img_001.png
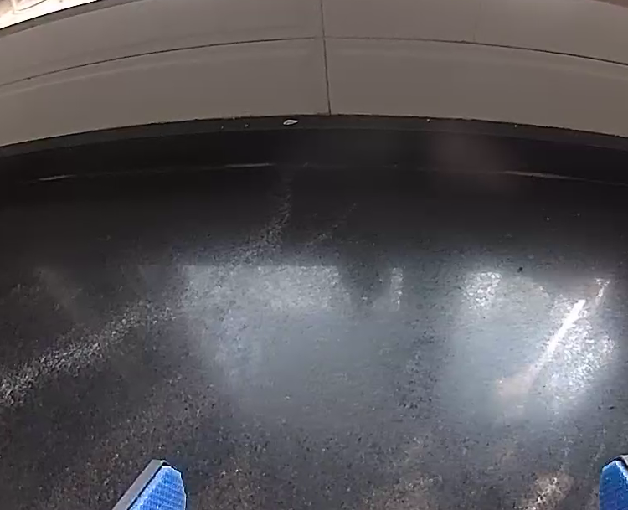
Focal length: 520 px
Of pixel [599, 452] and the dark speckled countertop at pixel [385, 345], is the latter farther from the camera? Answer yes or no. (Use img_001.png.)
Yes.
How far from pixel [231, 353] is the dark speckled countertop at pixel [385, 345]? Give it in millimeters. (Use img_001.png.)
Roughly 104 millimeters.
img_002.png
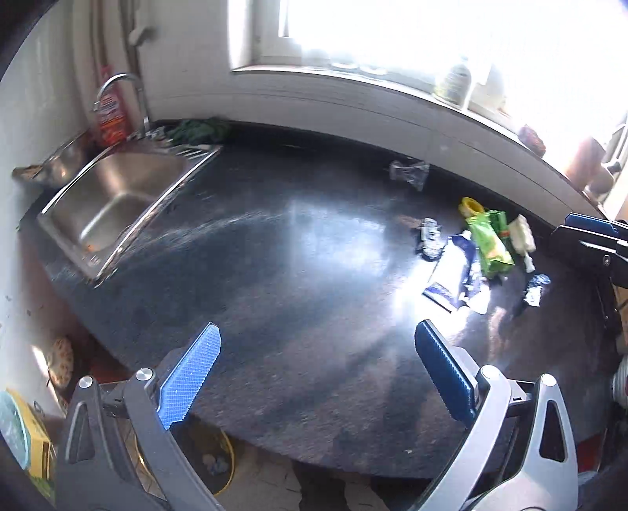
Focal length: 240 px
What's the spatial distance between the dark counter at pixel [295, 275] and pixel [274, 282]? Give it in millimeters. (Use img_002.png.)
Roughly 27 millimeters.
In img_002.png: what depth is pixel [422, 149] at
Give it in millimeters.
Roughly 432 millimeters.
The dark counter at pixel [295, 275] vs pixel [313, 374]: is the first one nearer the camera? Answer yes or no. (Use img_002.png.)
No.
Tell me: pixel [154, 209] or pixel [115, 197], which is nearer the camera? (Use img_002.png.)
Pixel [154, 209].
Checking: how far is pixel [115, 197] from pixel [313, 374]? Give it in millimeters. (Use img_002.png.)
Roughly 812 millimeters.
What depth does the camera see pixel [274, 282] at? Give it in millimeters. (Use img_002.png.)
Roughly 294 millimeters.
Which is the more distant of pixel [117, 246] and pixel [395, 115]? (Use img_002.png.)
Pixel [395, 115].
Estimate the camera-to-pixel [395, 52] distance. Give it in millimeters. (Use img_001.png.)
Roughly 373 millimeters.
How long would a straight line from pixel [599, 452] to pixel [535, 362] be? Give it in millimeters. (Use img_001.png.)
Roughly 75 millimeters.
